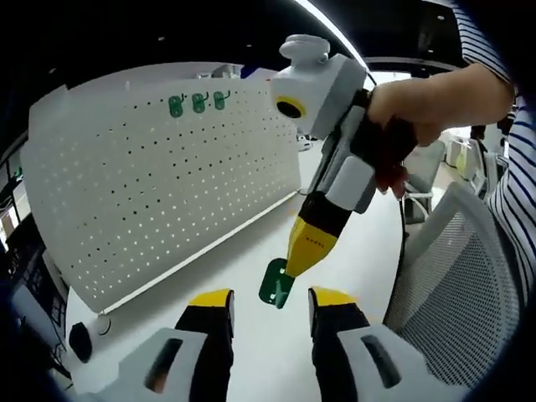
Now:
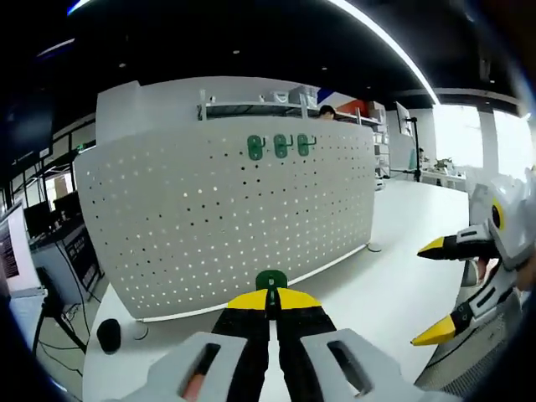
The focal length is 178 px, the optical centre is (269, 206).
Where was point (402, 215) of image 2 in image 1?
hidden
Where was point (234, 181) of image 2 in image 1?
[159, 138]
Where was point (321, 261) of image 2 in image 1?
[255, 209]
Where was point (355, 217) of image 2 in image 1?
[280, 164]
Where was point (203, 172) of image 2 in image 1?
[131, 135]
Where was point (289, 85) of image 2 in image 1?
[213, 65]
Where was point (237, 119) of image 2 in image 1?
[159, 84]
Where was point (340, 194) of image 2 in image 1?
[261, 143]
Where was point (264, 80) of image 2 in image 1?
[188, 64]
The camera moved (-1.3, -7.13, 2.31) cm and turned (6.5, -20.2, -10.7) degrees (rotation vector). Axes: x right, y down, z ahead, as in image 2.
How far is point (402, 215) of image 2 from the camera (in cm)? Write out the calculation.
Match in image 1: hidden, so can't triangulate
Depth by eye ≈ 68.0 cm
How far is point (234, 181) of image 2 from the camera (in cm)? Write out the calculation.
Match in image 1: (159, 138)
Lens distortion: too large to triangulate
Depth by eye ≈ 29.5 cm
